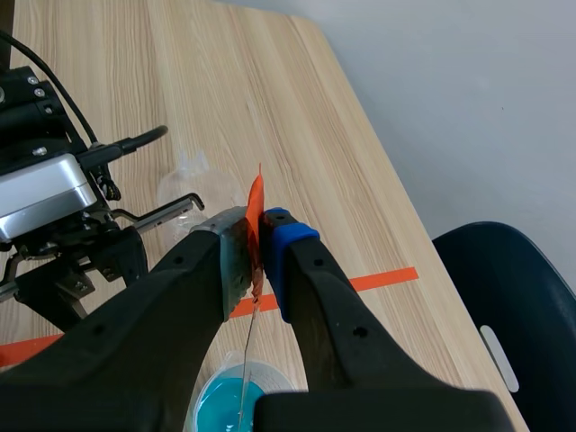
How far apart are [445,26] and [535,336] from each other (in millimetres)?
655

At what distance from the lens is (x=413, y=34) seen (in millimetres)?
809

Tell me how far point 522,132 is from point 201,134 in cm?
81.5

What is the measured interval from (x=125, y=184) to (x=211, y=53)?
337 millimetres

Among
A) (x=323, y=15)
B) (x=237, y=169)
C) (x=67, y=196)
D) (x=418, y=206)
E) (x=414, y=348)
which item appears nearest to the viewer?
(x=67, y=196)

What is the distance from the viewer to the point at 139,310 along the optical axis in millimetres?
68

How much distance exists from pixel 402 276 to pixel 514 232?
21.8 centimetres

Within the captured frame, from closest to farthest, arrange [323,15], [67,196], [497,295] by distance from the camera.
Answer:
[67,196], [497,295], [323,15]

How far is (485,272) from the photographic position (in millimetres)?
603

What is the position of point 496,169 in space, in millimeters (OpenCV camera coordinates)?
(582, -128, 1001)

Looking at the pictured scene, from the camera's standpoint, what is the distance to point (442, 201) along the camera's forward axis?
45.30 inches

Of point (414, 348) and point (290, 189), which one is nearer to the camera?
point (414, 348)

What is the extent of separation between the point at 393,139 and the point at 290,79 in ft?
1.481

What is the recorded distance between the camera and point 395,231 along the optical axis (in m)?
0.589

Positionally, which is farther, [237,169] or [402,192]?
[402,192]

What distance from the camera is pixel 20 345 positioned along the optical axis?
33.8 cm

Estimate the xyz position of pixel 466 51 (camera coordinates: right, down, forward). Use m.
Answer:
(0.399, -0.374, 0.801)

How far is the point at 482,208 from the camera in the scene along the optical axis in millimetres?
1124

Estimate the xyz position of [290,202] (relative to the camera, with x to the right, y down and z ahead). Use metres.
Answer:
(-0.005, -0.017, 0.544)

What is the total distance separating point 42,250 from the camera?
0.196 metres

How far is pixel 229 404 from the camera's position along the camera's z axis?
36.9 centimetres

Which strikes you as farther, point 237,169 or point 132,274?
point 237,169

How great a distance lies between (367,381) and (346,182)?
0.563 metres
